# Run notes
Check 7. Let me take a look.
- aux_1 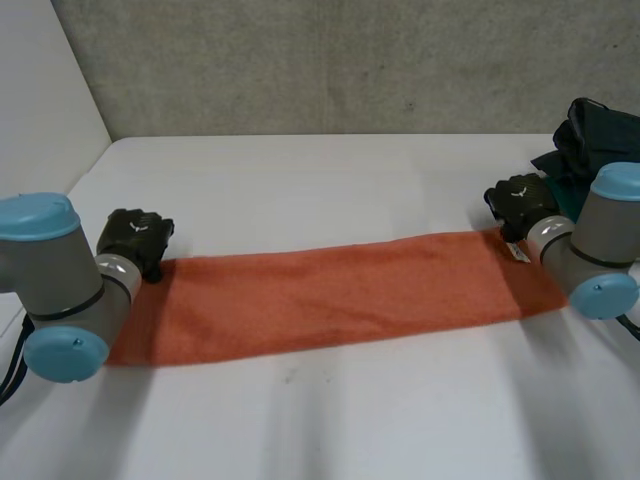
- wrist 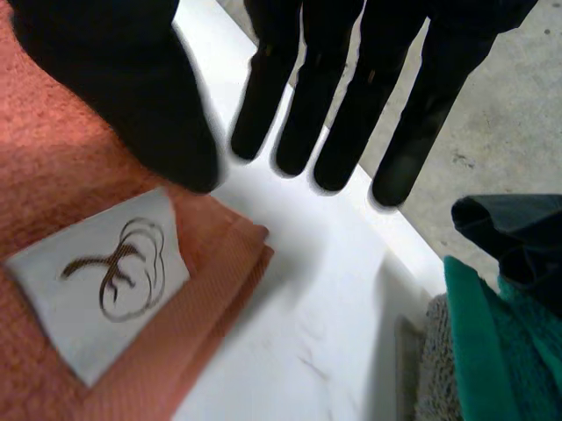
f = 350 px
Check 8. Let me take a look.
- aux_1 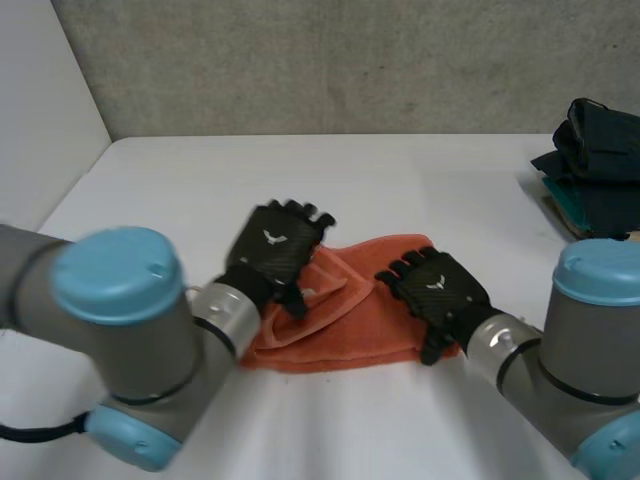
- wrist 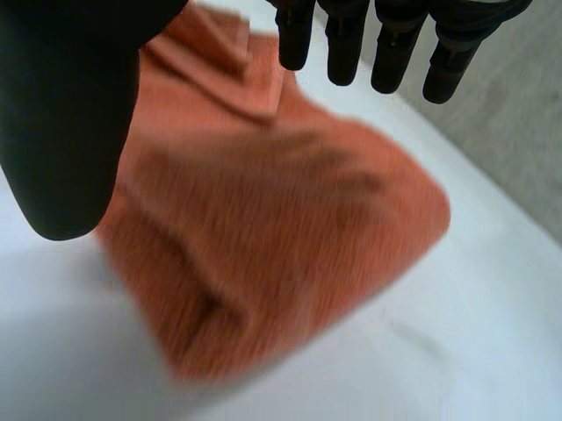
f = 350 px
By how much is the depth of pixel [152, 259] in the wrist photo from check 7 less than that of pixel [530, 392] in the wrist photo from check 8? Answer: 9.7 cm.
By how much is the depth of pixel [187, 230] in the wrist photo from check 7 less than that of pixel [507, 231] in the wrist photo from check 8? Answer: 29.9 cm.
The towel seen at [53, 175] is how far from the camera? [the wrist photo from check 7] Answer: 12.0 cm.
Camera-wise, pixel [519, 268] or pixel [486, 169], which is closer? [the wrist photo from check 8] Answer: Pixel [519, 268].
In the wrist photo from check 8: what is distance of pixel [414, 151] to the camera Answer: 47.2 cm.
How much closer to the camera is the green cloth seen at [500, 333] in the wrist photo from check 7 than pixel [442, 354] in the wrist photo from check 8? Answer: 5.8 cm.
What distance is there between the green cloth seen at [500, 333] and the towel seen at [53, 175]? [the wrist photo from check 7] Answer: 18.7 cm.
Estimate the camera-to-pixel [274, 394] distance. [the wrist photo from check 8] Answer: 13.7 cm.
